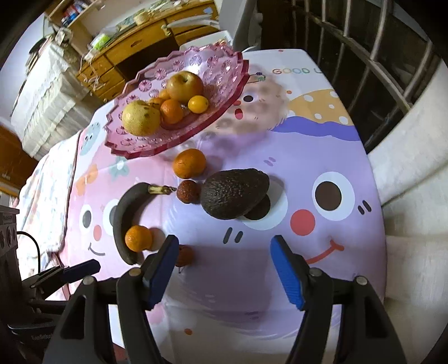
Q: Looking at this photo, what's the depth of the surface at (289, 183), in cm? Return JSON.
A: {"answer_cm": 21.2}
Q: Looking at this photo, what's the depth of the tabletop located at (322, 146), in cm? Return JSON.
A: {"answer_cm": 21.3}
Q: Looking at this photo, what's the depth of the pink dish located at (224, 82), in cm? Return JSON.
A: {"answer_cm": 25.1}
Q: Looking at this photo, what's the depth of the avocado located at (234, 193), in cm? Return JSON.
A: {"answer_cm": 17.4}
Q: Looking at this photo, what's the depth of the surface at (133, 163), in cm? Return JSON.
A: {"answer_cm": 28.6}
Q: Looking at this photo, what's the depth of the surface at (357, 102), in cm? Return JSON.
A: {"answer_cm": 29.6}
